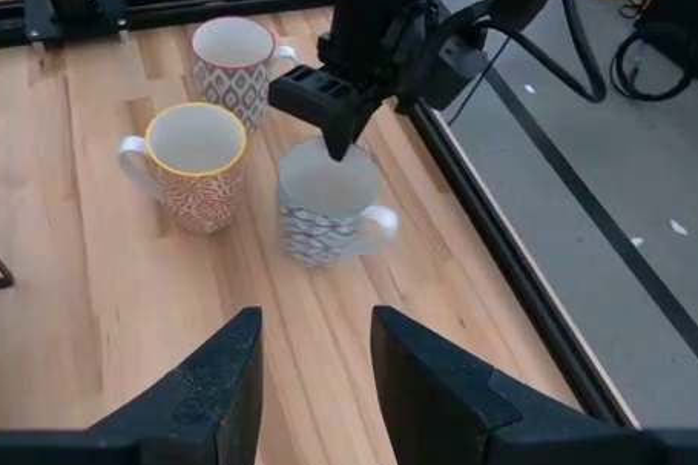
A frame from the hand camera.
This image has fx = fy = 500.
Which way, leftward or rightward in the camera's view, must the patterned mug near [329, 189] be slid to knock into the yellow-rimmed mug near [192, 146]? leftward
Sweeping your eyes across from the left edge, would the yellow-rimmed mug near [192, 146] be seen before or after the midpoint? before
